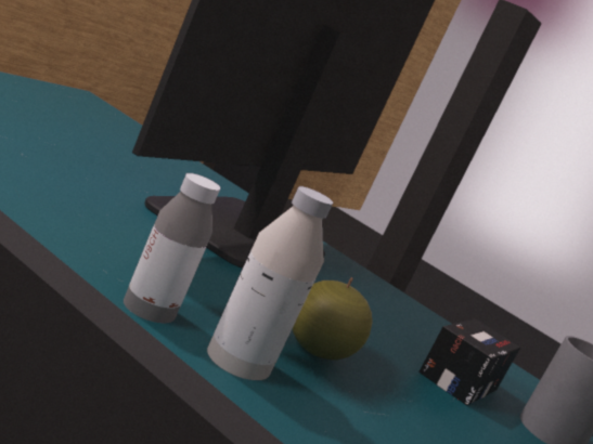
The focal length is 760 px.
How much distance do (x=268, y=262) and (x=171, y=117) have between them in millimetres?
225

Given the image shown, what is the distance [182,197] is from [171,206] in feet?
0.038

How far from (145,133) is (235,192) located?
0.443 m

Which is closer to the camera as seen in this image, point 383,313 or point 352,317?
point 352,317

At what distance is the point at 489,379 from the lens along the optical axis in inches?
30.71

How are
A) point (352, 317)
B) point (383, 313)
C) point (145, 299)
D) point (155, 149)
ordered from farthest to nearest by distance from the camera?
point (383, 313) → point (155, 149) → point (352, 317) → point (145, 299)

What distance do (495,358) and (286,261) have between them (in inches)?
11.34

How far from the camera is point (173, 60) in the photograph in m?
0.709

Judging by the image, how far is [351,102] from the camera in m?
1.049

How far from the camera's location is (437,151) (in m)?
2.886

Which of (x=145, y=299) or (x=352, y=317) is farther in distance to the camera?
(x=352, y=317)

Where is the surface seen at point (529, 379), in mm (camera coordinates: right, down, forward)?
(289, 196, 925)

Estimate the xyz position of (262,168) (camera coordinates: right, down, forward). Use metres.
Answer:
(-0.041, -0.065, 0.927)

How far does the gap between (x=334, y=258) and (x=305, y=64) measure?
289 millimetres

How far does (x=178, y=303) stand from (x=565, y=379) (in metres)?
0.394

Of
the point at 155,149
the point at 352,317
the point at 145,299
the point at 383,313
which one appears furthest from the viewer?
the point at 383,313

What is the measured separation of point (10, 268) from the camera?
1.055 feet

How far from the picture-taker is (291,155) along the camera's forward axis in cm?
92.3

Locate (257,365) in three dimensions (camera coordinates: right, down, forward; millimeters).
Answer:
(-32, 116, 615)

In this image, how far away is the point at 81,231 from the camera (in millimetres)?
762

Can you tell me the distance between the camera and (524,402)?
0.841 metres

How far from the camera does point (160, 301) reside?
25.10 inches
